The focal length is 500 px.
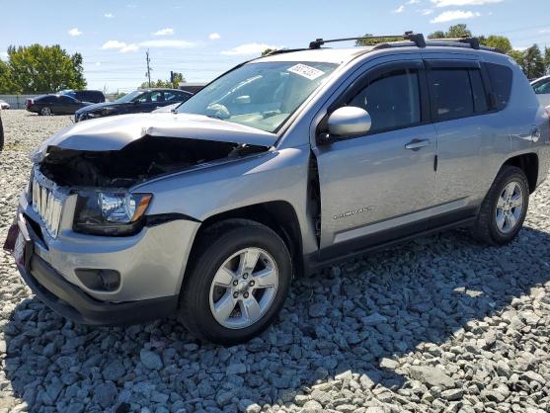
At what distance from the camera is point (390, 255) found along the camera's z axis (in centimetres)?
459

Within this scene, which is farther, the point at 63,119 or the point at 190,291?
the point at 63,119

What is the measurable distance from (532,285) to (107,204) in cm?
345

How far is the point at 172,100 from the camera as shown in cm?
1754

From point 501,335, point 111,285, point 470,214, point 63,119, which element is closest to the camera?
point 111,285

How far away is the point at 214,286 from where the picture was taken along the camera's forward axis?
2.95m

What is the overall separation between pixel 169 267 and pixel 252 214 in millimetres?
689

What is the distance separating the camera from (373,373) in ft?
9.46

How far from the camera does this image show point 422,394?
8.91 ft

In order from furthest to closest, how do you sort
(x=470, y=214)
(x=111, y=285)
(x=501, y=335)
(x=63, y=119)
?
1. (x=63, y=119)
2. (x=470, y=214)
3. (x=501, y=335)
4. (x=111, y=285)

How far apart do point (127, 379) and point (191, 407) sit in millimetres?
471

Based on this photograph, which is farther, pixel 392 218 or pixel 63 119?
pixel 63 119

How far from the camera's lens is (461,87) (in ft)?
14.1

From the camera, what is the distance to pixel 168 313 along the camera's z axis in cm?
283

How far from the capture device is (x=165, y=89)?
60.0 feet

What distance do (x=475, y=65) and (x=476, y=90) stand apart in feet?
0.81

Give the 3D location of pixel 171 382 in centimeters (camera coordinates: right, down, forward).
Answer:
(-58, 99, 281)

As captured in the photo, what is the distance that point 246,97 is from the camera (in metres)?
3.89

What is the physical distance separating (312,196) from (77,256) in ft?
4.88

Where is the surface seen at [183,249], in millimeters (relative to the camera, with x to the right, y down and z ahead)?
(-511, 239, 2769)

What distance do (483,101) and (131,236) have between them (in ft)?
11.0

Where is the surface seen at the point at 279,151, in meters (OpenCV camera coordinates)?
(0.03, -0.35, 3.13)

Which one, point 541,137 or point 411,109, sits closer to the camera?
point 411,109
